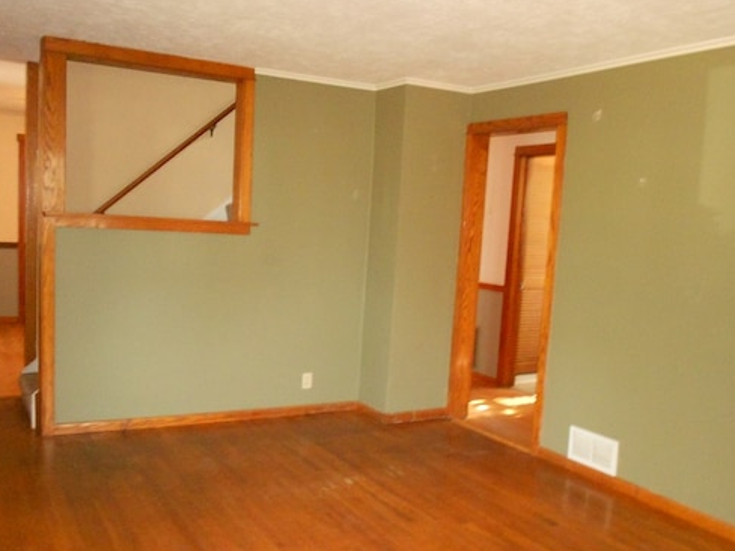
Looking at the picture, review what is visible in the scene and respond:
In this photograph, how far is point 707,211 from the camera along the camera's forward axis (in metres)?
3.45

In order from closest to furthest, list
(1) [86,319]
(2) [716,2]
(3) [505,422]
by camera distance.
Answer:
1. (2) [716,2]
2. (1) [86,319]
3. (3) [505,422]

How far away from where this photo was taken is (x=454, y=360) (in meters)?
5.04

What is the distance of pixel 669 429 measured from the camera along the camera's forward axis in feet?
11.7

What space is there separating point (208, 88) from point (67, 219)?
1.79 metres

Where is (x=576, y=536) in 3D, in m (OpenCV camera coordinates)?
(0.97, 1.22, 3.19)

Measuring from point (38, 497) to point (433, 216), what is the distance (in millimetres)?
3038

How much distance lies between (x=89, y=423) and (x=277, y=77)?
2.56 m

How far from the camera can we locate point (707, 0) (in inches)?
112

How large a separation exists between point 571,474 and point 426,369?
1311 millimetres

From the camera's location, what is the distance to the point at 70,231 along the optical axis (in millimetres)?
4064

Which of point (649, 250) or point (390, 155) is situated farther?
point (390, 155)

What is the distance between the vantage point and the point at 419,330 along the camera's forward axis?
193 inches

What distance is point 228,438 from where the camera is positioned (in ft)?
14.0

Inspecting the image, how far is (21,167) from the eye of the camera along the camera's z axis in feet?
26.3

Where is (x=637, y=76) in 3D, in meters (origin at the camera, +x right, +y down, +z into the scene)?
(1.45, -1.07, 3.79)

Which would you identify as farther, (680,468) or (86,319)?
(86,319)

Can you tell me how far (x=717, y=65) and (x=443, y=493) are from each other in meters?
2.53

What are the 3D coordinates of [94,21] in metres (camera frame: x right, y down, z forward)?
(-1.43, -1.32, 3.57)

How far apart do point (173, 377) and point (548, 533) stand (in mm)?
2521

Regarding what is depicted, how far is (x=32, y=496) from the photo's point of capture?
321 centimetres

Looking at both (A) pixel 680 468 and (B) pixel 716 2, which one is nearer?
(B) pixel 716 2

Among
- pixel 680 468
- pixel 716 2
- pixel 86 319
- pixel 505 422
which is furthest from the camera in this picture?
pixel 505 422
